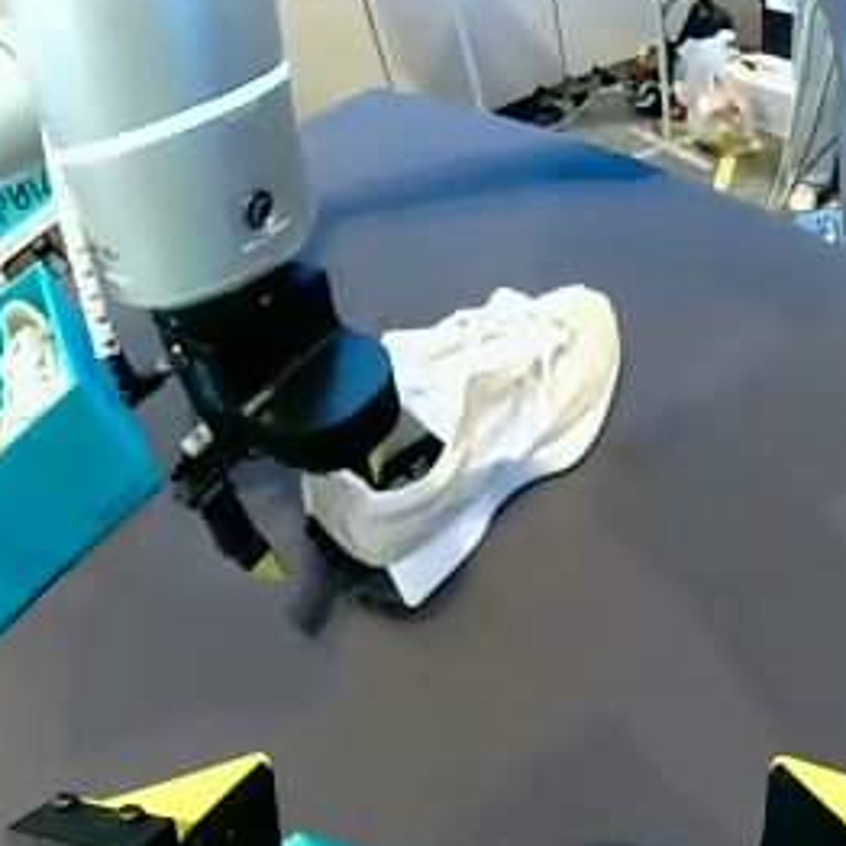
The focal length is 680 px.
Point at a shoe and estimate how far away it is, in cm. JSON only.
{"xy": [33, 372], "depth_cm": 55.3}
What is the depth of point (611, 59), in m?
2.559
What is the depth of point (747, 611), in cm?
41.1
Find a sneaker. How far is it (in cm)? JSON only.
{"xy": [515, 379], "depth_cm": 42.2}
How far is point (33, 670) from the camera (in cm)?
46.9
